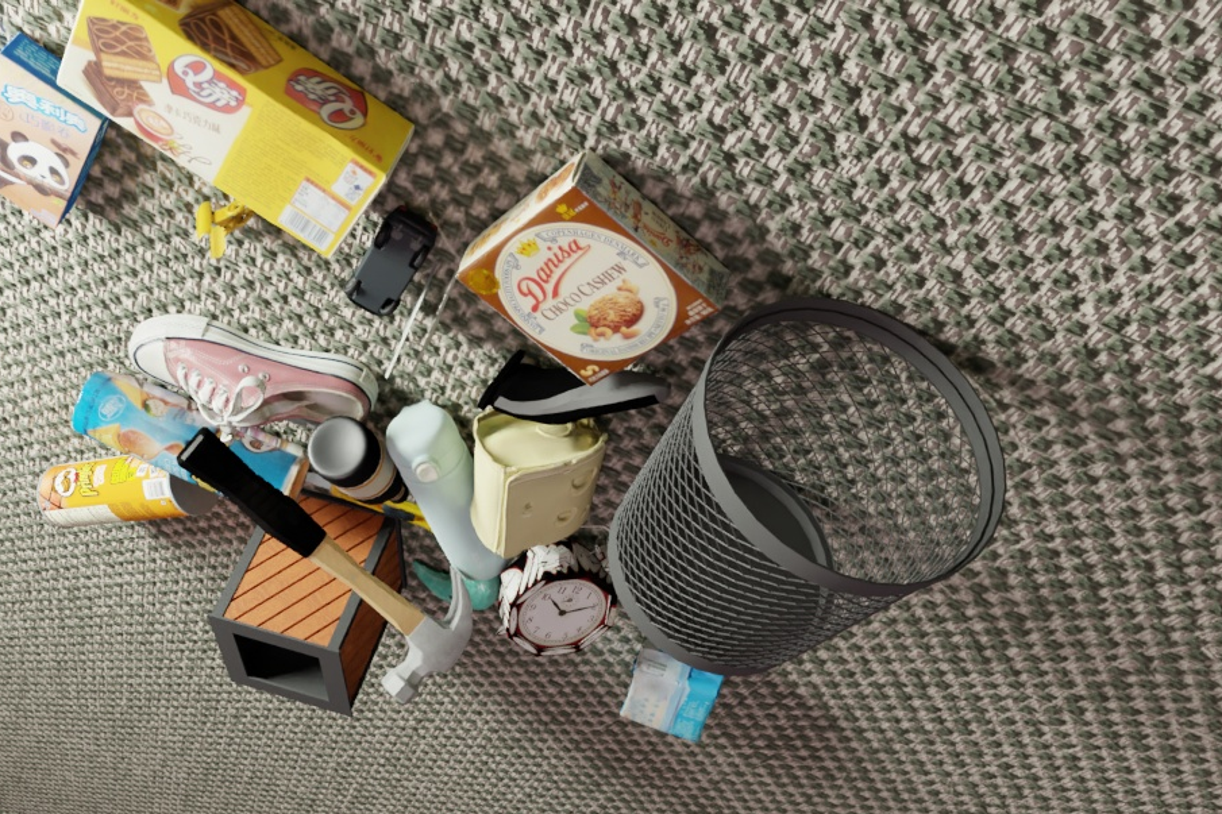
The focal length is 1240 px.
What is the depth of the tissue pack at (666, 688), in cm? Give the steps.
Opposite edges: (631, 679), (711, 711)
Actual span across the view ≈ 9.1 cm
Apparent span = √((711 − 631)² + (711 − 679)²) = 86 px
Distance = focal length × actual span ÷ apparent span = 1240 × 9.1 ÷ 86 = 131.2 cm
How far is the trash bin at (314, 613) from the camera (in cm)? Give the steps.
Opposite edges: (343, 504), (266, 692)
Actual span across the view ≈ 21.4 cm
Apparent span = √((343 − 266)² + (692 − 504)²) = 203 px
Distance = focal length × actual span ÷ apparent span = 1240 × 21.4 ÷ 203 = 130.7 cm
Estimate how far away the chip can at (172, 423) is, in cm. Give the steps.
Opposite edges: (80, 392), (301, 486)
Actual span across the view ≈ 23.9 cm
Apparent span = √((301 − 80)² + (486 − 392)²) = 240 px
Distance = focal length × actual span ÷ apparent span = 1240 × 23.9 ÷ 240 = 123.5 cm
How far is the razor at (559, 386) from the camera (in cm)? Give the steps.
Opposite edges: (499, 370), (664, 401)
Actual span across the view ≈ 13.7 cm
Apparent span = √((664 − 499)² + (401 − 370)²) = 168 px
Distance = focal length × actual span ÷ apparent span = 1240 × 13.7 ÷ 168 = 101.1 cm
